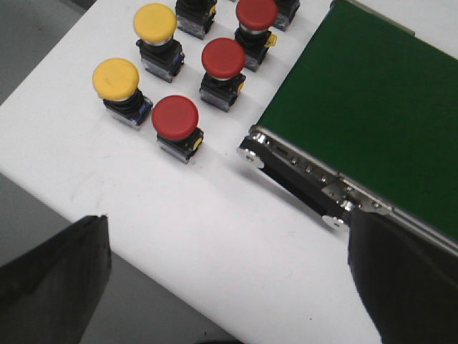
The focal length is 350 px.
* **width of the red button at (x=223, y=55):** 3.7 centimeters
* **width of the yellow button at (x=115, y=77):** 3.7 centimeters
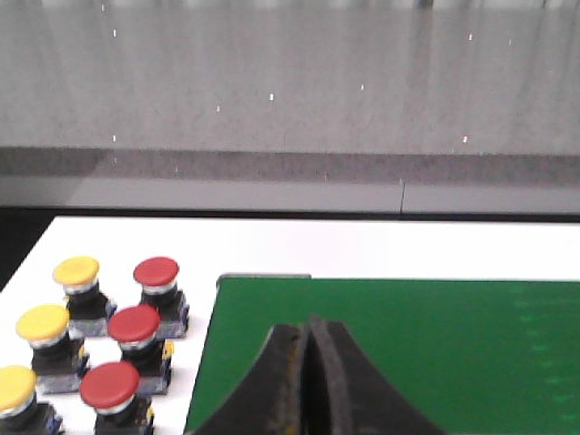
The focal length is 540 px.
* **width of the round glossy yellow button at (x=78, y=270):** 3.7 centimeters
